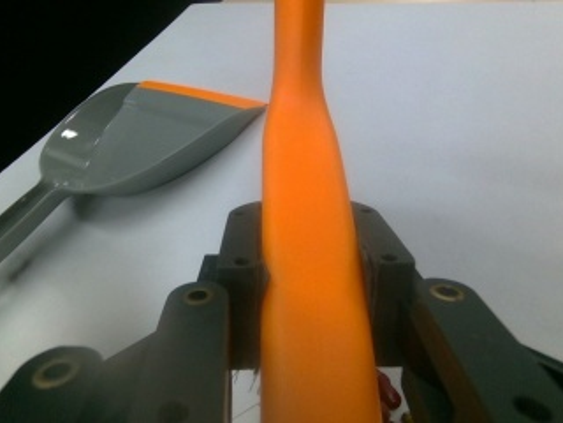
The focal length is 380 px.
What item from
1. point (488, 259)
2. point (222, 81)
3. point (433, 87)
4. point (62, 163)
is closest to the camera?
point (488, 259)

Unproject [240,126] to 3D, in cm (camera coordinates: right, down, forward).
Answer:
(-3.1, -6.4, 28.6)

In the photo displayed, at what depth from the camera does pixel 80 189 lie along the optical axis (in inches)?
10.50

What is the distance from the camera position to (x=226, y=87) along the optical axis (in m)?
0.343

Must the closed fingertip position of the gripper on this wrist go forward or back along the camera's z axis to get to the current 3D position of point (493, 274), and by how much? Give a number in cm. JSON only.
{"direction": "forward", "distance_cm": 5.8}

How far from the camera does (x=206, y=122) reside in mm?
311

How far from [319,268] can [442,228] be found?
13.3 centimetres

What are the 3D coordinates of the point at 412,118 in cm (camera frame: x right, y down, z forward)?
(8.2, -5.8, 24.3)

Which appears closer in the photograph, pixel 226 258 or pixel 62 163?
pixel 226 258

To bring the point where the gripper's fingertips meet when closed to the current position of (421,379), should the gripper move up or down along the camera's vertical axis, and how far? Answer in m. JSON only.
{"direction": "down", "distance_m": 0.021}

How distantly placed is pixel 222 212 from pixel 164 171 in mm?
58

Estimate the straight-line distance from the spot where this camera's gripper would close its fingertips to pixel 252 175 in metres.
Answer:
0.153

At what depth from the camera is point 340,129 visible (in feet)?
0.852

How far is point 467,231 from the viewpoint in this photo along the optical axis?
0.609 feet

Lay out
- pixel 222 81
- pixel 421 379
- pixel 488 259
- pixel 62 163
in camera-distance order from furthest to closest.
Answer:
1. pixel 222 81
2. pixel 62 163
3. pixel 488 259
4. pixel 421 379

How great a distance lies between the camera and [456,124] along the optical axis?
22.8 centimetres

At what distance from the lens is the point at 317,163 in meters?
0.086

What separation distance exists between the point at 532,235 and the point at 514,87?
0.104 m

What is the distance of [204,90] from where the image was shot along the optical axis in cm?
34.7

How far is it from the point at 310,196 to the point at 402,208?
0.445 feet

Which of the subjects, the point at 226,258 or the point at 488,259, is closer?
the point at 226,258

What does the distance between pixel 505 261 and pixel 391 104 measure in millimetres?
129

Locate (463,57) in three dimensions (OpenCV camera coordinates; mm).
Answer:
(122, -104, 261)

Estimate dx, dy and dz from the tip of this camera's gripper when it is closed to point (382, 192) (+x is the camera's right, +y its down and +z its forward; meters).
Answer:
(0.052, -0.019, 0.103)

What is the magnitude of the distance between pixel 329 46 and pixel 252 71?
2.80 inches

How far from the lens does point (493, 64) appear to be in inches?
9.75
